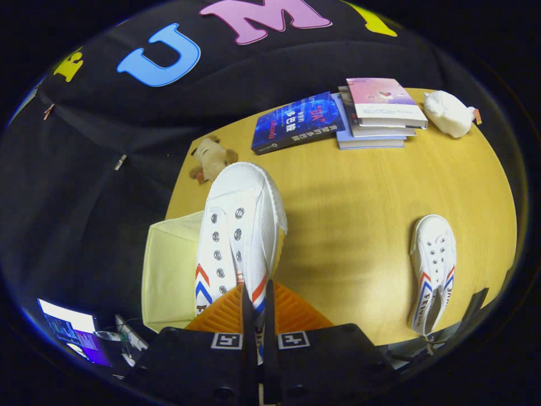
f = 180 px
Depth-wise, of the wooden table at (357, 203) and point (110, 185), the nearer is the wooden table at (357, 203).
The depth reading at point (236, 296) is 11.2 cm.
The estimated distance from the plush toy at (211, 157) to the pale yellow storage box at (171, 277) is 41.9 cm.
